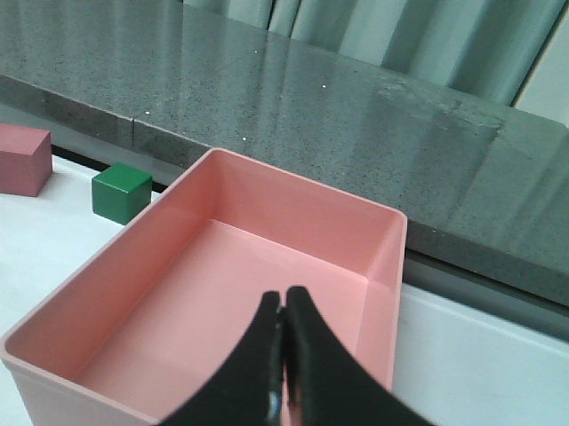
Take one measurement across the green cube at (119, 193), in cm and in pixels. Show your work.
Real span ≈ 6.6 cm
Endpoints: (110, 218), (130, 167)
Span in pixels = √((130 - 110)² + (218 - 167)²) = 55 px
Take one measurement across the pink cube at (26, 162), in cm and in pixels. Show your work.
Real span ≈ 8.3 cm
Endpoints: (26, 127), (26, 194)
Span in pixels = 194 - 127 = 67 px
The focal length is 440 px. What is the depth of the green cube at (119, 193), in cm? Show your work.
Depth = focal length × real span / span in pixels = 440 × 6.6 / 55 = 52.8 cm
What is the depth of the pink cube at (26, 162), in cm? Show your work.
Depth = focal length × real span / span in pixels = 440 × 8.3 / 67 = 54.5 cm
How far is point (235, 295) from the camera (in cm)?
46.6
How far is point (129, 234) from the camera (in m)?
0.373
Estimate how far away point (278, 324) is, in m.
0.092
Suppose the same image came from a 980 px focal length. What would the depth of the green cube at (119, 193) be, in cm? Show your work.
Depth = focal length × real span / span in pixels = 980 × 6.6 / 55 = 117.6 cm
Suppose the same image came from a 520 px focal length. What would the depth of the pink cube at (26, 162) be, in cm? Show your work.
Depth = focal length × real span / span in pixels = 520 × 8.3 / 67 = 64.4 cm
